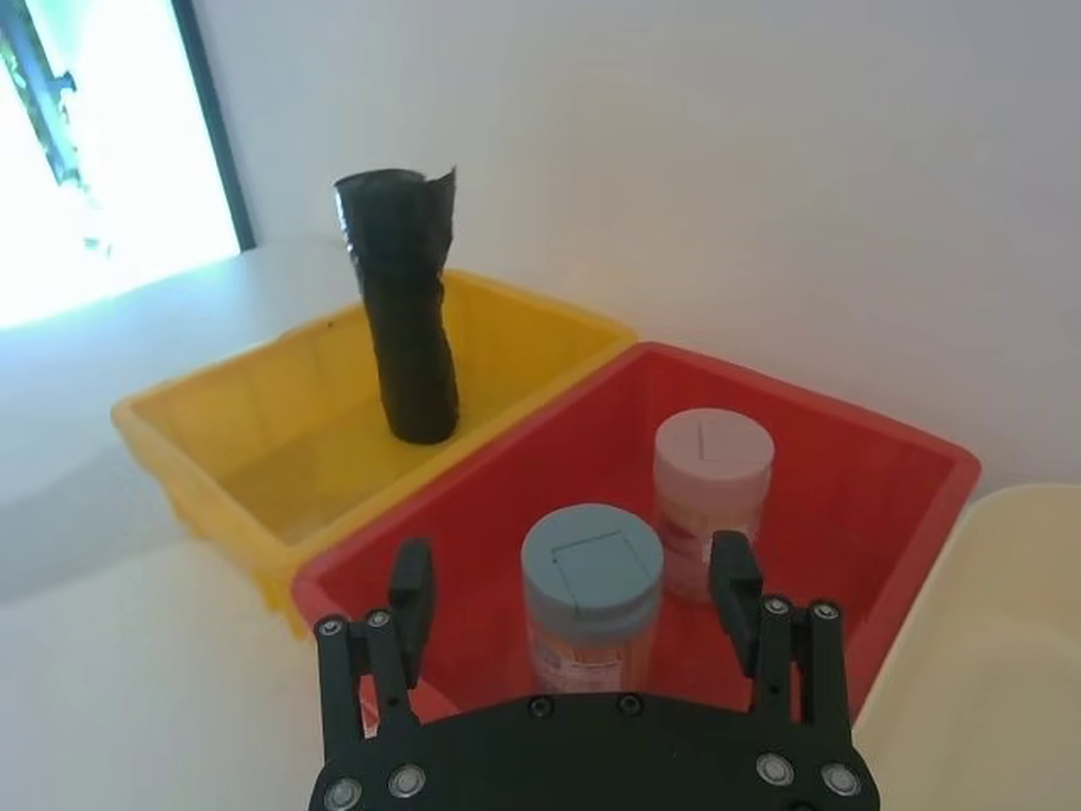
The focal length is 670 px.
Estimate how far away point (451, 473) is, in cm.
29.5
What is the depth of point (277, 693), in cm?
28.2
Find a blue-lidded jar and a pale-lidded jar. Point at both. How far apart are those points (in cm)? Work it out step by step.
Blue-lidded jar: at (588, 593), depth ≈ 21.5 cm
Pale-lidded jar: at (715, 499), depth ≈ 26.9 cm
Offset in the image plane ≈ 6.0 cm
Depth offset = 26.9 - 21.5 = 5.4 cm
Total distance = sqrt(offset in the image plane^2 + depth offset^2) = sqrt(6.0^2 + 5.4^2) = 8.1 cm
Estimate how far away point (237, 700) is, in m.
0.28
